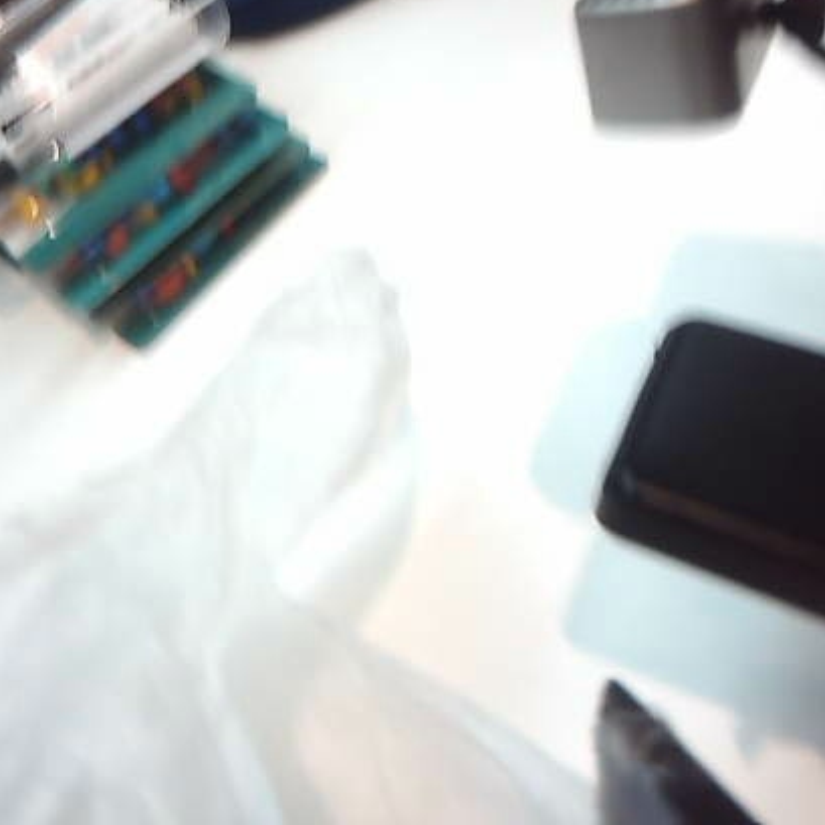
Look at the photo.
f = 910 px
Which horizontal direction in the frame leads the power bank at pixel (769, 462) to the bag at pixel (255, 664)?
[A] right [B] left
B
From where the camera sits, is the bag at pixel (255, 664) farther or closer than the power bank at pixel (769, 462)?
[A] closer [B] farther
B
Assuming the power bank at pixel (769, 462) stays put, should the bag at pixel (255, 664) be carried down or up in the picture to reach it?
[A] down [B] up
B
